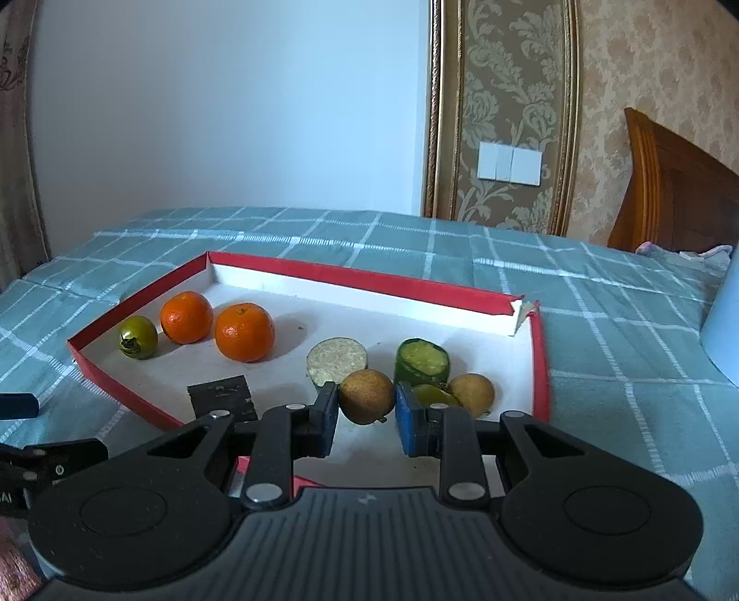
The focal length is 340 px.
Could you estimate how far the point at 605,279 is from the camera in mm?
399

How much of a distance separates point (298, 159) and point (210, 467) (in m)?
0.866

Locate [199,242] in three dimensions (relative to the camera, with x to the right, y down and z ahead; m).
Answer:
(-0.252, -0.099, 0.473)

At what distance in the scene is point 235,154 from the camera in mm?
796

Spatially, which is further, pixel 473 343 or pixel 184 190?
pixel 184 190

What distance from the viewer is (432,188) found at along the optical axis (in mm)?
761

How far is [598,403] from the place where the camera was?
206mm

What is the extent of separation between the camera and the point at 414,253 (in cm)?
43.3

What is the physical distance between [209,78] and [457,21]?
2.066 feet

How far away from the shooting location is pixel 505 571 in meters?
0.036

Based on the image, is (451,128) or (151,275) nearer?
(151,275)

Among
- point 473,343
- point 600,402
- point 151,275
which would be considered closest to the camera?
point 600,402

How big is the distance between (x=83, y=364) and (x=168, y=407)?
82 mm

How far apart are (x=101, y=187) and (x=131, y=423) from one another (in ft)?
3.281

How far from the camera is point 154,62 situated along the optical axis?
636mm

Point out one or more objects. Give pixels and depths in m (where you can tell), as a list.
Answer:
- red box (360,278): 0.300 m
- green fruit (434,395)
- green tomato (137,336): 0.219 m
- small brown round fruit (366,396): 0.133 m
- switch plate (508,164): 0.744 m
- wooden headboard (670,199)

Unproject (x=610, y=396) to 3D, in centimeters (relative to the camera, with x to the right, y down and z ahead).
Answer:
(18.7, 6.7, 21.0)

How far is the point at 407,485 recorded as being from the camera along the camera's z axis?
16.1 centimetres
